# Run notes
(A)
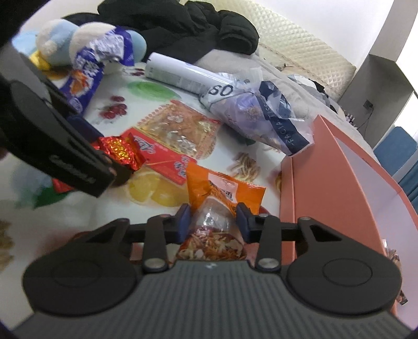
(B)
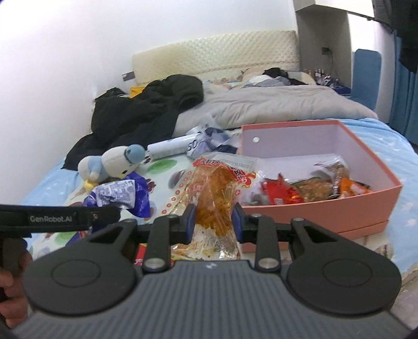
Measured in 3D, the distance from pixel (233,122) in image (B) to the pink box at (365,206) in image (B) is 64.3 cm.
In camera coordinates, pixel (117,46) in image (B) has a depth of 176.9 cm.
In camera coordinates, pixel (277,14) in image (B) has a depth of 151.6 cm.
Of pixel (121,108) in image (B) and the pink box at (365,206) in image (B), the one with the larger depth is pixel (121,108) in image (B).
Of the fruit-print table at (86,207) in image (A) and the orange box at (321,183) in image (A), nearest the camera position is the fruit-print table.
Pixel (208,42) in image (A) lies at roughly 51.6 cm from the camera.
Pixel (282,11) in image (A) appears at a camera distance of 128.0 cm.
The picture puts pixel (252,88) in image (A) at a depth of 29.5 cm.
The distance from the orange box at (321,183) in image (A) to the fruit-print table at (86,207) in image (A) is 23.0 cm.
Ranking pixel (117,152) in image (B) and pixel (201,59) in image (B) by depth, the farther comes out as pixel (201,59) in image (B).
